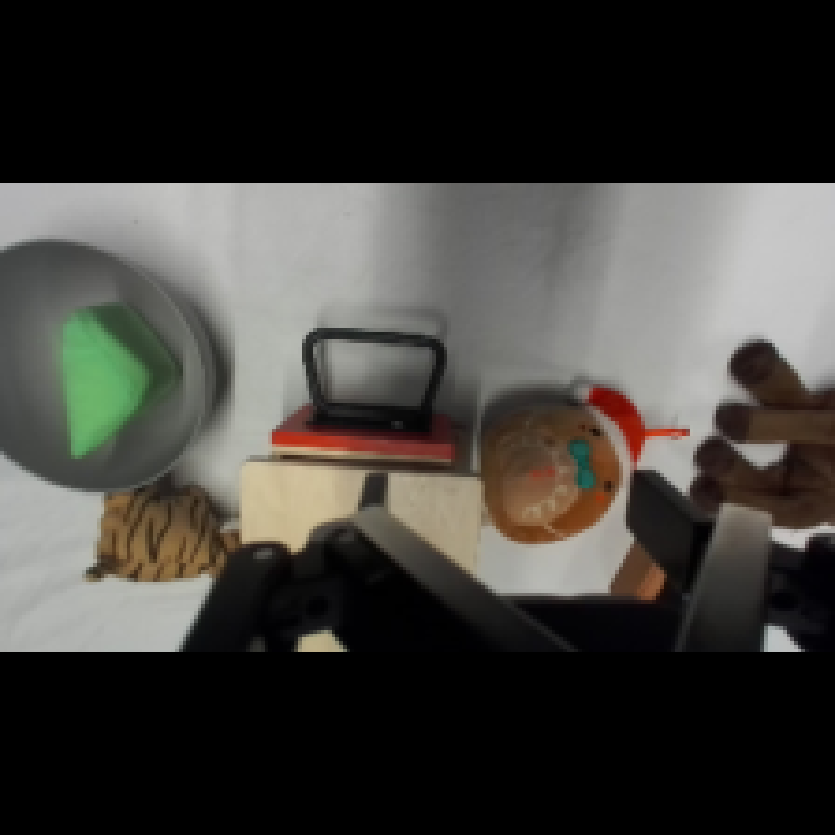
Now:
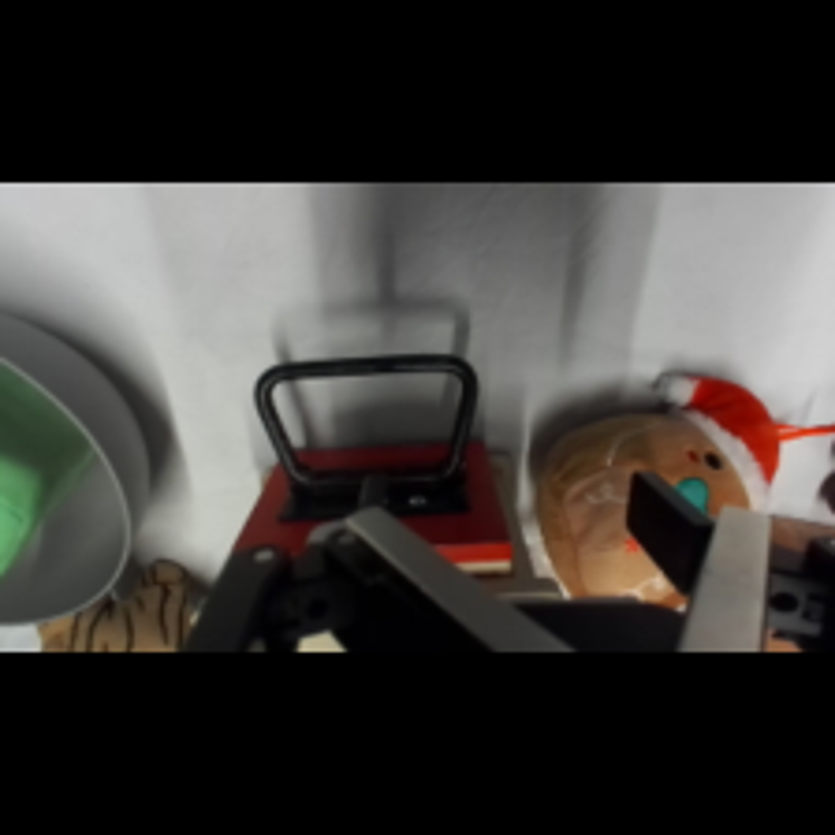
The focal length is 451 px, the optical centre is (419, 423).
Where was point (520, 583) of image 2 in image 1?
[457, 472]
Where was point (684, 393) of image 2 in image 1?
[583, 393]
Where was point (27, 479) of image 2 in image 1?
[144, 374]
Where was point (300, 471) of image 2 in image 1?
[320, 400]
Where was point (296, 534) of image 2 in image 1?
[316, 429]
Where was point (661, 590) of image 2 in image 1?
[554, 511]
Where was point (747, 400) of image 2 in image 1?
[625, 403]
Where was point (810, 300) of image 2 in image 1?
[667, 345]
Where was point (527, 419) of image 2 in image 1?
[480, 405]
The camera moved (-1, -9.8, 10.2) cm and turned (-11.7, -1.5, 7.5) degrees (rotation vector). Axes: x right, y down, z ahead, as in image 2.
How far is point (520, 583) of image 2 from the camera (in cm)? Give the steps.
Match in image 1: (457, 472)
Lens distortion: small
With the camera's turn undone = (457, 472) rotated by (11.7, 1.5, -7.5) degrees = (469, 374)
Parallax in y = 374 - 583 = -209 px
Pixels from centre = 374 - 423 = -49 px
Depth = (focal length * move down - pixels from centre * move ahead) / parallax = (451 * (-9.8) - (-49) * 10.2) / (-209) = (-4419.8 - (-499.8)) / (-209) = -3920 / (-209) = 18.8 cm
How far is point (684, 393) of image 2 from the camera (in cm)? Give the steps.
Match in image 1: (583, 393)
Lens distortion: small
With the camera's turn undone = (583, 393) rotated by (11.7, 1.5, -7.5) degrees = (592, 274)
Parallax in y = 274 - 393 = -119 px
Pixels from centre = 274 - 423 = -149 px
Depth = (focal length * move down - pixels from centre * move ahead) / parallax = (451 * (-9.8) - (-149) * 10.2) / (-119) = (-4419.8 - (-1519.8)) / (-119) = -2900 / (-119) = 24.4 cm
